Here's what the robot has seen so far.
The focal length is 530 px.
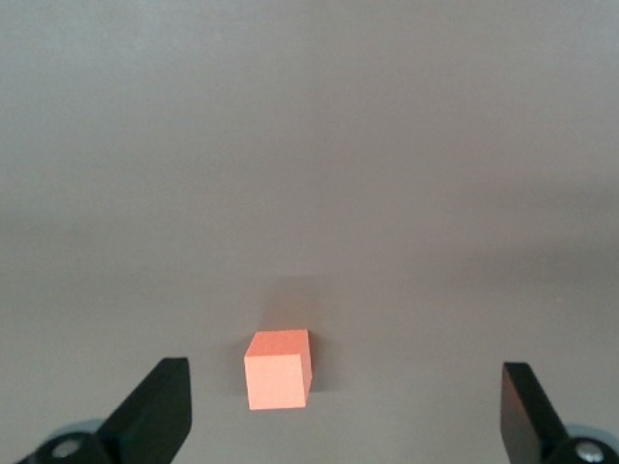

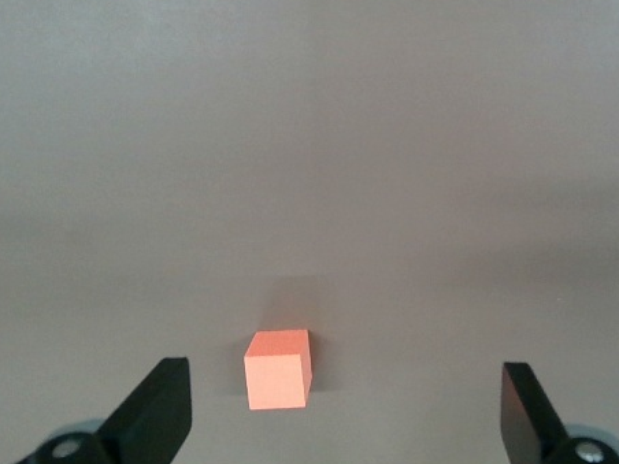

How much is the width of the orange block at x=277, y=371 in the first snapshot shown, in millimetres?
About 71 mm.
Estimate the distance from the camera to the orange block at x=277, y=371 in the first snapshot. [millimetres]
About 560 mm.
